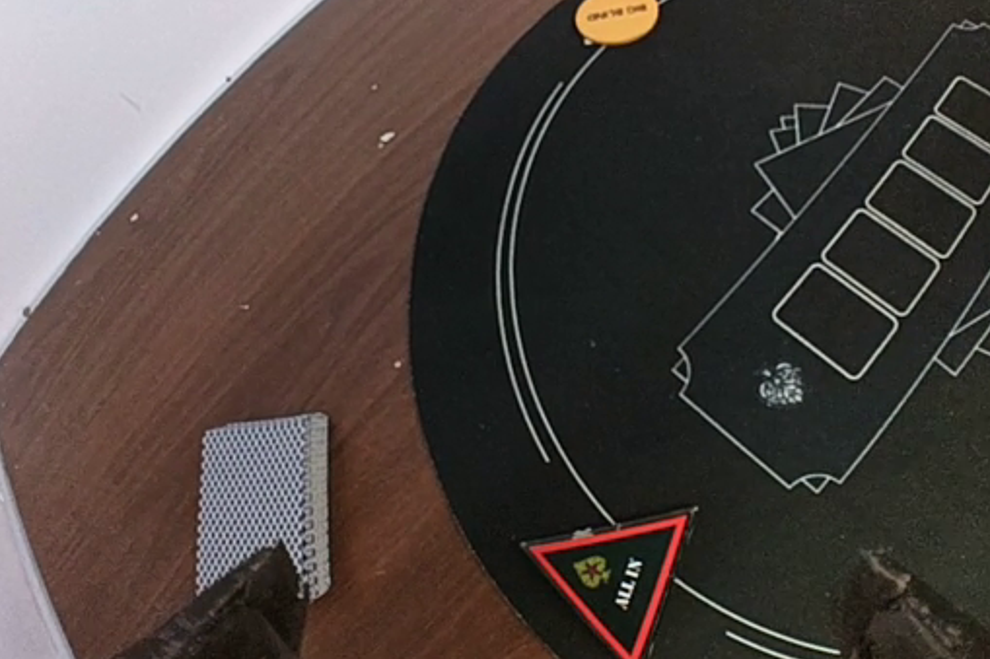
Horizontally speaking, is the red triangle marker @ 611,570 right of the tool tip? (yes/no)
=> Yes.
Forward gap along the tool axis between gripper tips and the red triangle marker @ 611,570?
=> Close to 3.6 in.
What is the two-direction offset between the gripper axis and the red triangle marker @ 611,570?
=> You'd move 0.6 in to the right and 4.3 in down.
